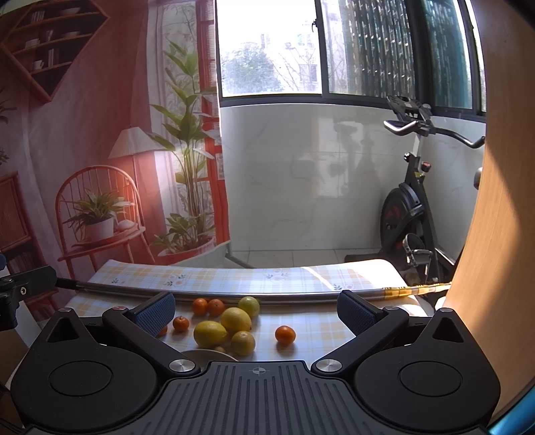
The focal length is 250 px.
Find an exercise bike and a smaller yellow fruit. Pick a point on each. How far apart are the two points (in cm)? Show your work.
Exercise bike: at (410, 207), depth ≈ 109.8 cm
Smaller yellow fruit: at (243, 342), depth ≈ 42.5 cm
Difference in the image plane ≈ 87.1 cm
Depth difference = 109.8 − 42.5 = 67.3 cm
Distance = √(difference in the image plane² + depth difference²) = √(87.1² + 67.3²) = 110.1 cm
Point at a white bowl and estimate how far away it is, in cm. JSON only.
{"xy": [209, 353], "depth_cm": 41.9}
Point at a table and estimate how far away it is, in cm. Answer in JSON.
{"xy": [301, 278], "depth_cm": 65.7}
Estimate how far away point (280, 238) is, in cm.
172.1
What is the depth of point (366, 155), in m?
1.44
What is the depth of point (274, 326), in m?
0.50
